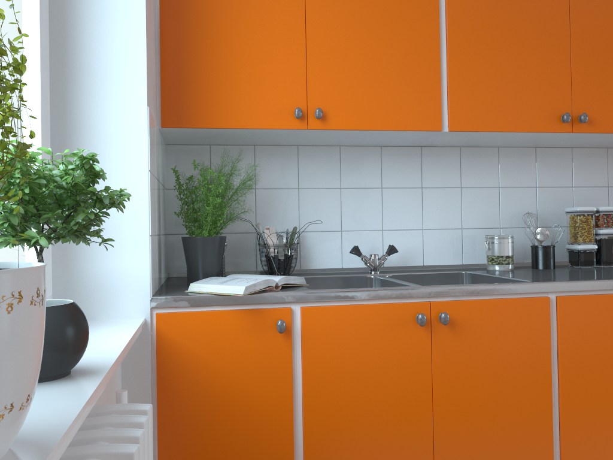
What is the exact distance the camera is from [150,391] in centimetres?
152

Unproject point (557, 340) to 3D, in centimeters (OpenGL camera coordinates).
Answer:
(88, -38, -174)

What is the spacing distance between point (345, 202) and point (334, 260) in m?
0.26

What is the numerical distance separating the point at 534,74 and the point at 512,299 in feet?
3.07

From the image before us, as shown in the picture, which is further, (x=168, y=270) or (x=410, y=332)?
(x=168, y=270)

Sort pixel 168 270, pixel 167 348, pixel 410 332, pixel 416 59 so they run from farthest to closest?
1. pixel 168 270
2. pixel 416 59
3. pixel 410 332
4. pixel 167 348

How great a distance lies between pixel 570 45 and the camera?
210cm

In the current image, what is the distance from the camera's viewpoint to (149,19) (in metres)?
1.65

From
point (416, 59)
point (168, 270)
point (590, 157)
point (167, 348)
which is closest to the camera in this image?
point (167, 348)

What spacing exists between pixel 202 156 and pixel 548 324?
1438 millimetres

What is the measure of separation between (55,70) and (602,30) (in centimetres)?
204

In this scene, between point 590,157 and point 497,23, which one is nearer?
point 497,23

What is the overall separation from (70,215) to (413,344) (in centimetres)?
111

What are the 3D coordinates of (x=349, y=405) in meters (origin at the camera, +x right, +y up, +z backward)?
(0.18, -0.55, -1.61)

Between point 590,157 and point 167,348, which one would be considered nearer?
point 167,348

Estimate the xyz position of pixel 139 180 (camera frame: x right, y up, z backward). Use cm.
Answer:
(-44, 12, -153)

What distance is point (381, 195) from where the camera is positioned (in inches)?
92.1

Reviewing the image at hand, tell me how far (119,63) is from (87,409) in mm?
1041

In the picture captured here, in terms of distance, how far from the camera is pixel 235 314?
1563mm

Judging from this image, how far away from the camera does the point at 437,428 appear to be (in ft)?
5.44

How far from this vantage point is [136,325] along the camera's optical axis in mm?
1399

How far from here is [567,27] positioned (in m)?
2.10

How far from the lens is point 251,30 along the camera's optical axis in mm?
1896
